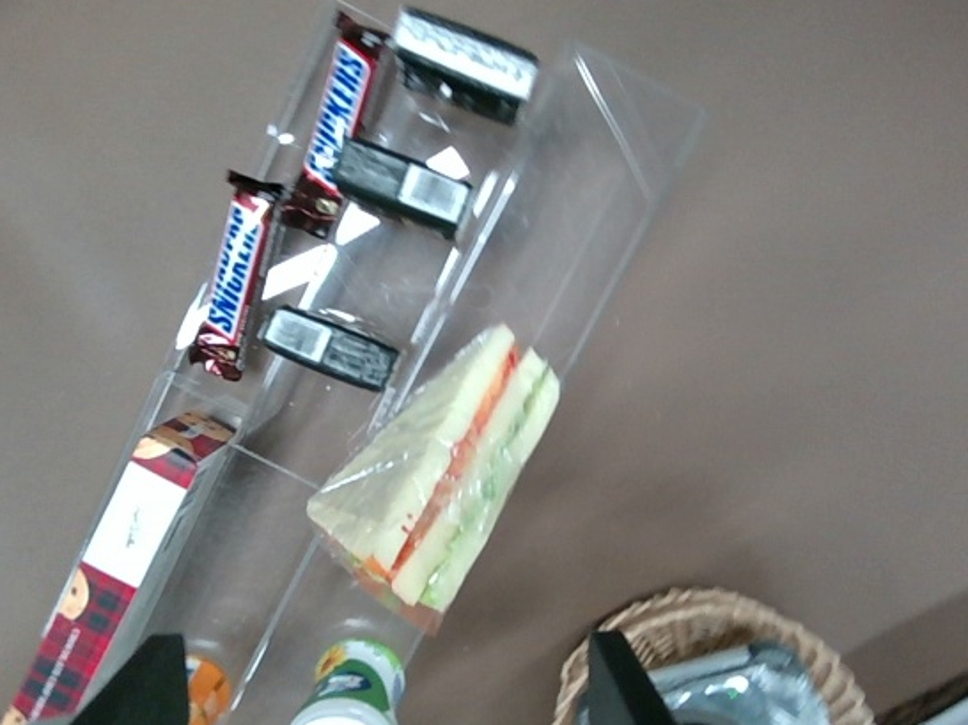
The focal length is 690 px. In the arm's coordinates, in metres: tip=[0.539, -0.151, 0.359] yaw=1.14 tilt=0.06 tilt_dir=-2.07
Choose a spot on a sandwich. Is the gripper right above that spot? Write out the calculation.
Sandwich: at (412, 509)
Going straight down, the gripper lands at: (433, 490)
Error right in the picture ≈ -0.008 m
Error up in the picture ≈ -0.006 m
Picture right, in the arm's axes = (cos(yaw), sin(yaw)) = (cos(1.14), sin(1.14)) = (0.418, 0.909)
Picture up, in the arm's axes = (-sin(yaw), cos(yaw)) = (-0.909, 0.418)
Move = error right × picture right + error up × picture up = -0.008 × (0.418, 0.909) + (-0.006) × (-0.909, 0.418) = (0.002, -0.010) m
New position = tip + move = (0.539, -0.151) + (0.002, -0.010) = (0.541, -0.161) m
Distance to move = √(0.002² + (-0.010)²) = 0.010 m
Lined up (within 0.02 m)? 0.010 < 0.02, so yes
